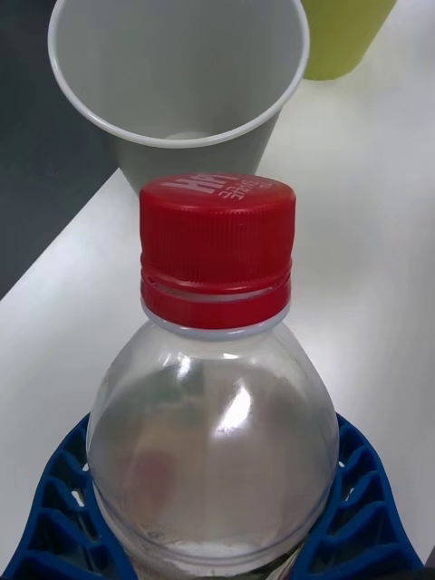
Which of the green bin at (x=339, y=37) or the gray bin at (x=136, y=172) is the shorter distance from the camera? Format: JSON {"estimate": "gray bin"}
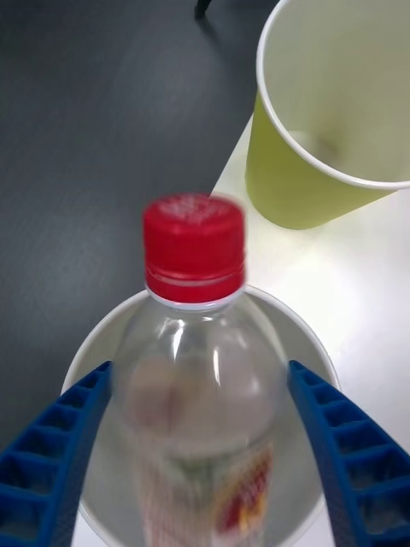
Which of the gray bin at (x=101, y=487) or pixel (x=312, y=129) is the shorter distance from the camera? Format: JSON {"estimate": "gray bin at (x=101, y=487)"}
